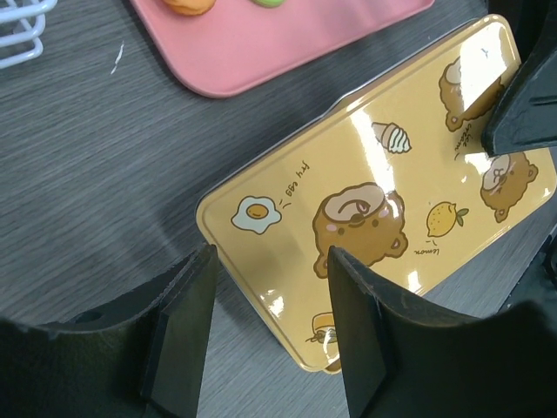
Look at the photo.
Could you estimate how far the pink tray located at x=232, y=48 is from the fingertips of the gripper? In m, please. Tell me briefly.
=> roughly 0.168 m
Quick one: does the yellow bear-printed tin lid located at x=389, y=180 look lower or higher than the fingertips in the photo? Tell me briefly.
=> The yellow bear-printed tin lid located at x=389, y=180 is higher in the photo.
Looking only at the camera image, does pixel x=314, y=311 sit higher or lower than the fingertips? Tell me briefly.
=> In the camera image, pixel x=314, y=311 appears lower than the fingertips.
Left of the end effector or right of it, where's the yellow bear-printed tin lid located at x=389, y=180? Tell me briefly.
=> Pretty sure it's right.
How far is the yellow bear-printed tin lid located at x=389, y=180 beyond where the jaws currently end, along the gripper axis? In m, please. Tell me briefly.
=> About 0.040 m.
